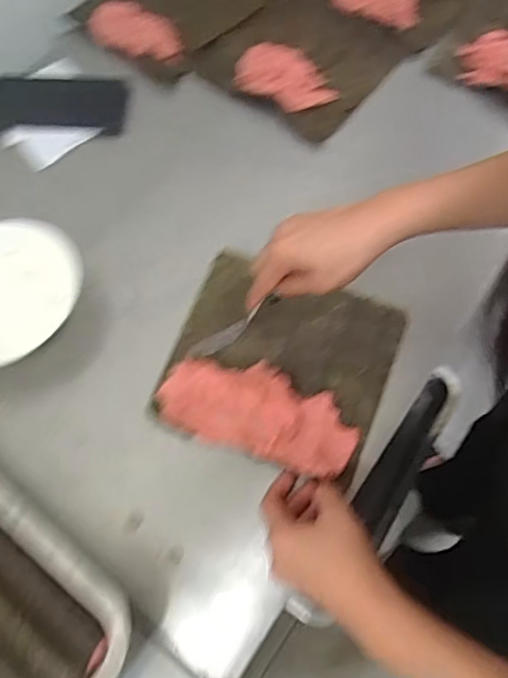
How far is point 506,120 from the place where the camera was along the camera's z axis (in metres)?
0.611

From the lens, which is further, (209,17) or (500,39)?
(209,17)

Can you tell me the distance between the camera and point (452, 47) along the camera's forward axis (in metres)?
0.644

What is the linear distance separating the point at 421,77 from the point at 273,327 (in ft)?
1.177

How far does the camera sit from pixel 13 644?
44.3 cm

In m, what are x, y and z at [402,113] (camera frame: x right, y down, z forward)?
(0.172, -0.260, 0.622)

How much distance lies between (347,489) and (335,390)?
3.38 inches

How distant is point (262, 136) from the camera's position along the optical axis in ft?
2.024

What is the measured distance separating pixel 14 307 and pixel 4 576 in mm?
229

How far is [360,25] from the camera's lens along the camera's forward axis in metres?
0.662

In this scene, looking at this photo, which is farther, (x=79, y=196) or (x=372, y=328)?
(x=79, y=196)

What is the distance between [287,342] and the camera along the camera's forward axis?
53.4 centimetres

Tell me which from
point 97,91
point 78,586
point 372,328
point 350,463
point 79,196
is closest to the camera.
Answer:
point 78,586

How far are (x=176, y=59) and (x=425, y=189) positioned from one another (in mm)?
415

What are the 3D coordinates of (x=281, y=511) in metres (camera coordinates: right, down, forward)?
(0.023, 0.132, 0.446)

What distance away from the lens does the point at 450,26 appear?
0.660 meters

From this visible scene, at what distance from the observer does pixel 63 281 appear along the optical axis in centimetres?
54.2

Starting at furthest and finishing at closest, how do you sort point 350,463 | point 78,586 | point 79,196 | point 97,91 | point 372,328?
point 97,91
point 79,196
point 372,328
point 350,463
point 78,586

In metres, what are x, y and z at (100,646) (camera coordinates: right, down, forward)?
(-0.112, 0.224, 0.436)

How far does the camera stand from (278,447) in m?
0.488

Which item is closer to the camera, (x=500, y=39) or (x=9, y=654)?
(x=9, y=654)

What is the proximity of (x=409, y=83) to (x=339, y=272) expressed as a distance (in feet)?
1.142

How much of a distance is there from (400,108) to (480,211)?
279mm
